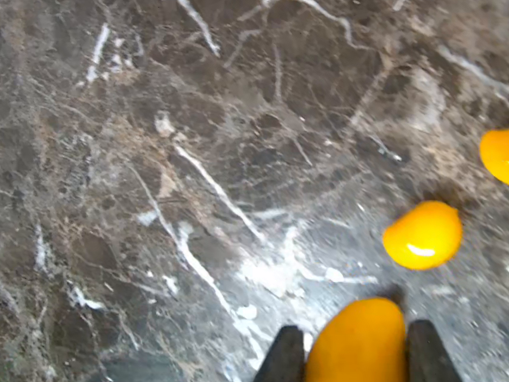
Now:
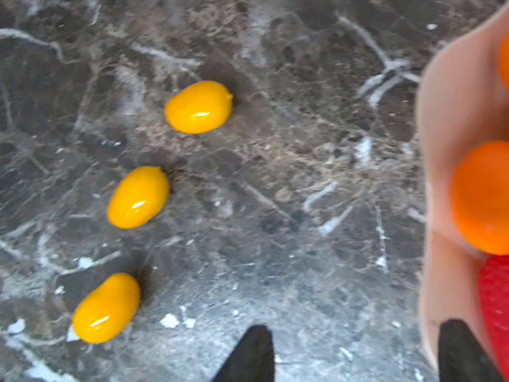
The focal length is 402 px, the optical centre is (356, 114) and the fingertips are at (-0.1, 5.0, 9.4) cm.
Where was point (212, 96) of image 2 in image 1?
out of view
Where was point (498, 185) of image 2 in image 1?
out of view
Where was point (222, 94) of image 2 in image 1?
out of view
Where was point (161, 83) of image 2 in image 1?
[466, 104]
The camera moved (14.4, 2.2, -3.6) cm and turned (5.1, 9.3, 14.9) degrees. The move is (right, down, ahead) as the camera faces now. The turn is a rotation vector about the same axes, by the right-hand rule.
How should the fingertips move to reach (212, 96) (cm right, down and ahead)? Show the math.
In image 1: out of view, so can't triangulate
Depth by eye ≈ 22.5 cm
Right of the camera = (x - centre x) × depth / focal length = (212 - 356) × 22.5 / 402 = -8.1 cm
Down from the camera = (y - centre y) × depth / focal length = (96 - 114) × 22.5 / 402 = -1.0 cm
From the fingertips = (right, down, depth) - fingertips = (-8.1, -1.0, 22.5) - (-0.1, 5.0, 9.4) = (-8.0, -6.0, 13.1) cm
Between the fingers? no
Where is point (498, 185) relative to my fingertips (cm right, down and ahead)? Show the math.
In image 1: out of view, so can't triangulate
Depth by eye ≈ 15.8 cm
Right of the camera ≈ 5.6 cm
Down from the camera ≈ 2.6 cm
From the fingertips = (right, down, depth) - fingertips = (5.6, 2.6, 15.8) - (-0.1, 5.0, 9.4) = (5.7, -2.4, 6.4) cm
Between the fingers? no
